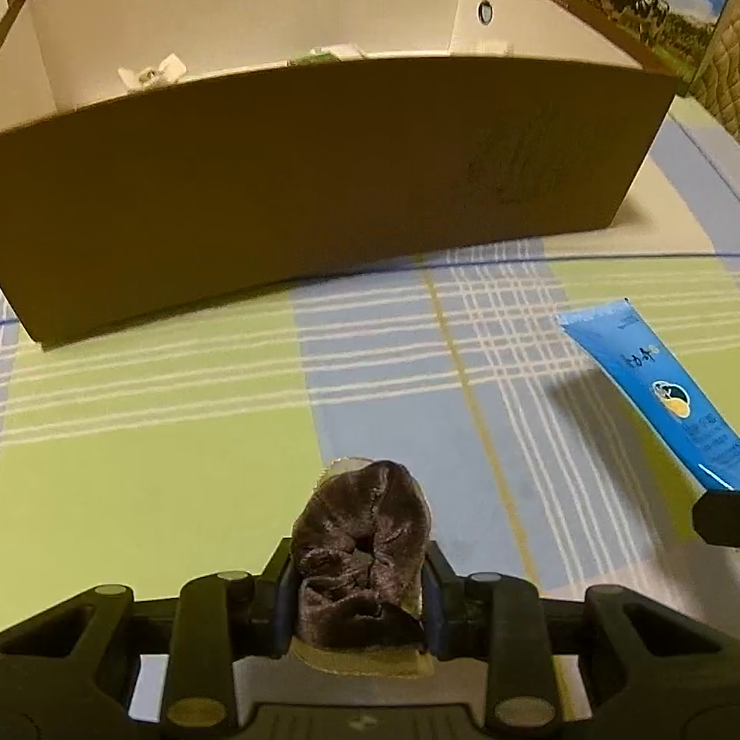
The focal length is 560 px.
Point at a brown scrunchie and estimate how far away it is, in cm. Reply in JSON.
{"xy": [358, 545], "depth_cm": 13.4}
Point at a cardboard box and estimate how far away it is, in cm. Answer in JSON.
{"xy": [104, 206], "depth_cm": 19.3}
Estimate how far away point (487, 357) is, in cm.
26.5
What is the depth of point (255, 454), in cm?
23.0
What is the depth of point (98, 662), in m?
0.068
